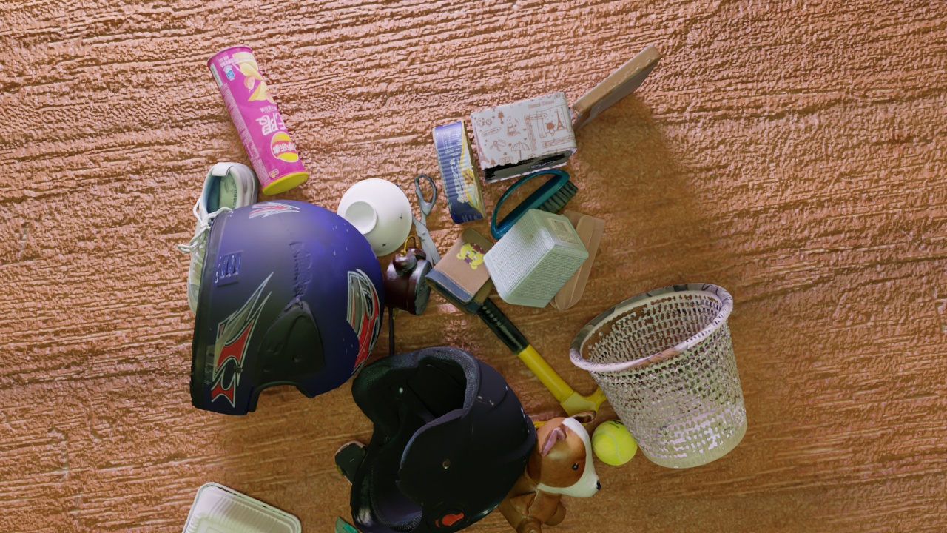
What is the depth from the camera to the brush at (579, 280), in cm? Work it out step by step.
Opposite edges: (581, 213), (567, 309)
Actual span across the view: about 14.2 cm
Apparent span = sqrt((581 - 567)^2 + (309 - 213)^2) = 97 px
Focal length: about 680 px
Depth = focal length * actual span / apparent span = 680 * 14.2 / 97 = 99.5 cm
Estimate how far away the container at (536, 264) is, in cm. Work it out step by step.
Opposite edges: (572, 225), (500, 298)
Actual span across the view: about 14.3 cm
Apparent span = sqrt((572 - 500)^2 + (298 - 225)^2) = 103 px
Depth = focal length * actual span / apparent span = 680 * 14.3 / 103 = 94.4 cm
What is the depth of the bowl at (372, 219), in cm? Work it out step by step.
Opposite edges: (350, 187), (402, 244)
Actual span across the view: about 11.5 cm
Apparent span = sqrt((402 - 350)^2 + (244 - 187)^2) = 77 px
Depth = focal length * actual span / apparent span = 680 * 11.5 / 77 = 101.6 cm
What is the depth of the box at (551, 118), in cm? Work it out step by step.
Opposite edges: (472, 128), (661, 55)
Actual span across the view: about 27.9 cm
Apparent span = sqrt((661 - 472)^2 + (128 - 55)^2) = 203 px
Depth = focal length * actual span / apparent span = 680 * 27.9 / 203 = 93.5 cm
